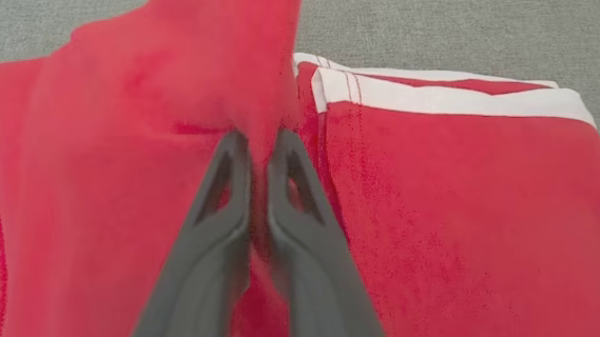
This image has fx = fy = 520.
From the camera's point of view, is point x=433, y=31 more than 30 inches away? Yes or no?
no
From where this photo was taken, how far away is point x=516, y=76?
11.2 inches
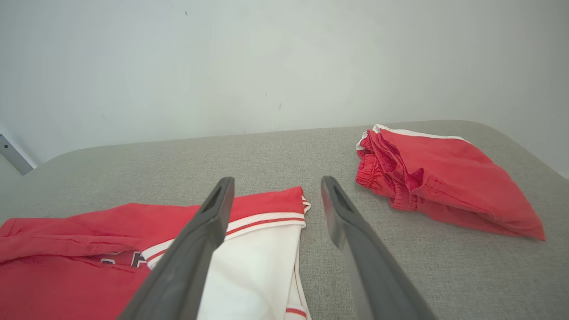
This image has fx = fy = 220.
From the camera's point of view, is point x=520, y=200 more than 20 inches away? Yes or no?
no
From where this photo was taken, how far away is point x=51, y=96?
25.5 inches
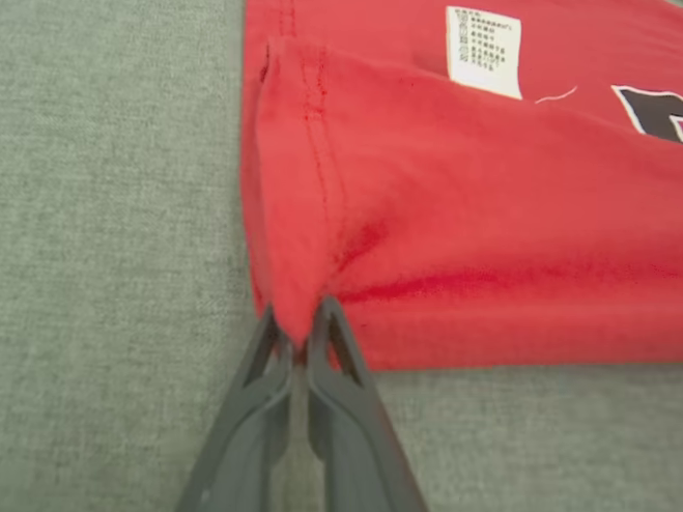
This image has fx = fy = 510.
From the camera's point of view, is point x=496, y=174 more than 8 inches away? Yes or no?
no
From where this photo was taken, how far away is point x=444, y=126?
6.0 inches
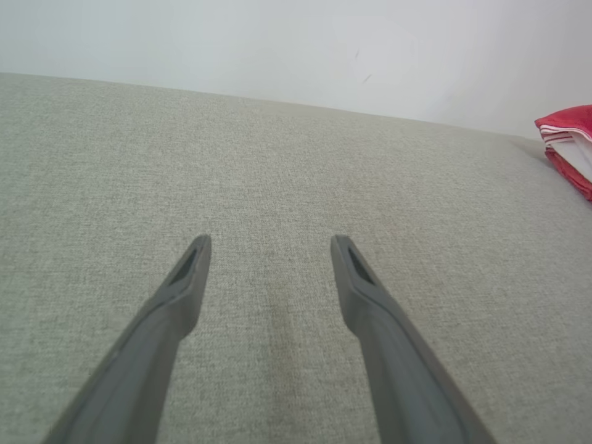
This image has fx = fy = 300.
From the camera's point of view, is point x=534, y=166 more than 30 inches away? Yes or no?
no
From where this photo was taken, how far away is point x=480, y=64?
21.1 inches
